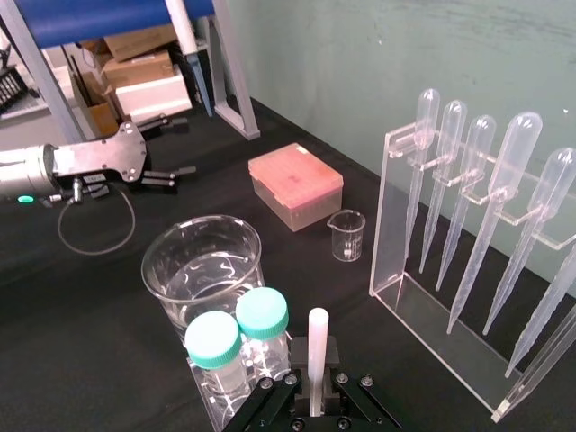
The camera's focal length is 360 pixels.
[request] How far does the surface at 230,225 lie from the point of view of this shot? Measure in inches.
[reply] about 12.3 inches
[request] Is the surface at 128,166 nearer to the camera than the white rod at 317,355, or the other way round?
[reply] the white rod at 317,355
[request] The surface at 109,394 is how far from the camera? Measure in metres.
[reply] about 0.320 metres
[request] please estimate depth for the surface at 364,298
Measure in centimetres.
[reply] about 37.7 centimetres
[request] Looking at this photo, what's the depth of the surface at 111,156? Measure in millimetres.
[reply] about 388 millimetres
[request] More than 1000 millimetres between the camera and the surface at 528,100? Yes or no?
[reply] no
